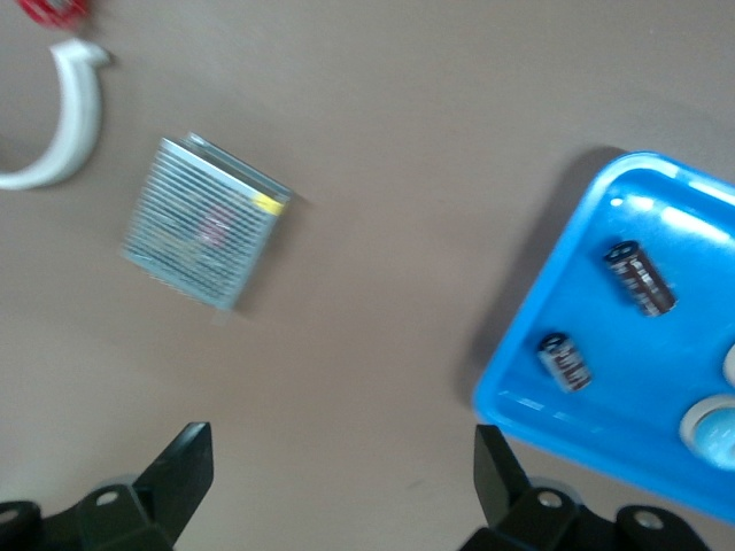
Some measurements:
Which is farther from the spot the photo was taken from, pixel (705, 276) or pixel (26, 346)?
pixel (26, 346)

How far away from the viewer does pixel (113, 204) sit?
40.1 cm

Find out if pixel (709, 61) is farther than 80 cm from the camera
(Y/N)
N

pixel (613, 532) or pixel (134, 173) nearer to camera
pixel (613, 532)

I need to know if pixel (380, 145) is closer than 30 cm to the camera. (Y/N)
N

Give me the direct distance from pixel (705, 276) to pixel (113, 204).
52.5 cm

